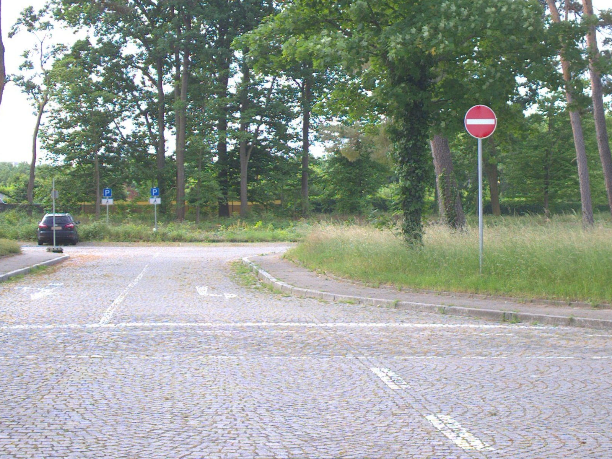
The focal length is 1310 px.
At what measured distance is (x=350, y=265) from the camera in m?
29.6

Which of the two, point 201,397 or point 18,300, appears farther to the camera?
point 18,300

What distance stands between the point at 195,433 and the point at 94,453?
3.07ft

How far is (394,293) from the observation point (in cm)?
2384

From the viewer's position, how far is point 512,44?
26.9 metres

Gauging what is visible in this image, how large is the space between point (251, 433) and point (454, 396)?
248cm

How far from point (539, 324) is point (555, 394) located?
7891 mm

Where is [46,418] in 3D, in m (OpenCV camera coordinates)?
(-1.86, 1.35, 9.41)

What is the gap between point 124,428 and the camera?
9095 mm

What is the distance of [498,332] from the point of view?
1705 cm

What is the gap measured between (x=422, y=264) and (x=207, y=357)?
1240 centimetres

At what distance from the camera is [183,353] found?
45.9ft

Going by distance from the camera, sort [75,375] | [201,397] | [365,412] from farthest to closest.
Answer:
[75,375] > [201,397] > [365,412]

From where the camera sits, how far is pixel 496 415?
9945mm

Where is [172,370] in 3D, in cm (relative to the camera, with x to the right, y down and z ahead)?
(-126, 132, 1236)

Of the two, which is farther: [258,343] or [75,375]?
[258,343]

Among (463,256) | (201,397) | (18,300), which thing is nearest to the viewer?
(201,397)

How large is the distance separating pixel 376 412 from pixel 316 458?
1986 millimetres

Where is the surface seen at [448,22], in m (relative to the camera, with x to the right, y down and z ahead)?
(2.65, -3.83, 24.44)

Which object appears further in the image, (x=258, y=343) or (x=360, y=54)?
(x=360, y=54)

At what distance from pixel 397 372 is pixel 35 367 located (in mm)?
3449

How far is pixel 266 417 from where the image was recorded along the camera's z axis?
9.60 m

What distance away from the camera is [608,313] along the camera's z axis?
19.3 m
